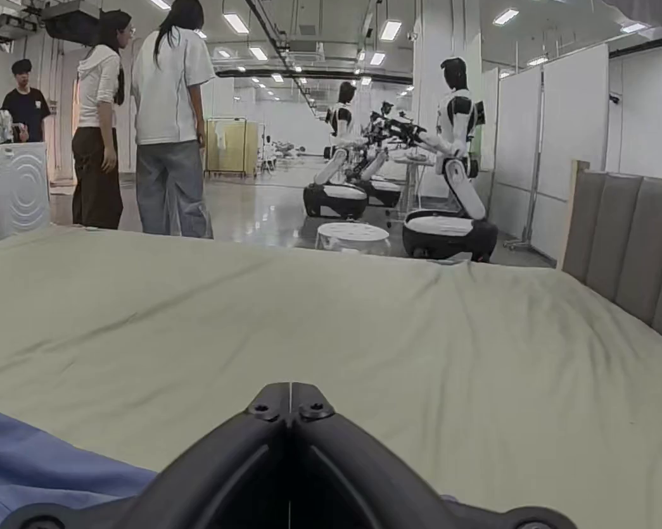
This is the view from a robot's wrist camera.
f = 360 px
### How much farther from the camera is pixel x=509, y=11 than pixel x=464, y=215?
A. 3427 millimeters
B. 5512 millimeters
A

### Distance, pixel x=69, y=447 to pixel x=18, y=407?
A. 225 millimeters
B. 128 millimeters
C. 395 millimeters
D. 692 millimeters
B

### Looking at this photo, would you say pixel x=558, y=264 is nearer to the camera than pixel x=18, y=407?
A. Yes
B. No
B

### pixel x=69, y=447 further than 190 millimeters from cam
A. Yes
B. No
A

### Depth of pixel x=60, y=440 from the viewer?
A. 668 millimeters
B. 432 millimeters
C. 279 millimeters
C

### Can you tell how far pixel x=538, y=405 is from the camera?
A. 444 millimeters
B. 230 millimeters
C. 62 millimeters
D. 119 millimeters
A

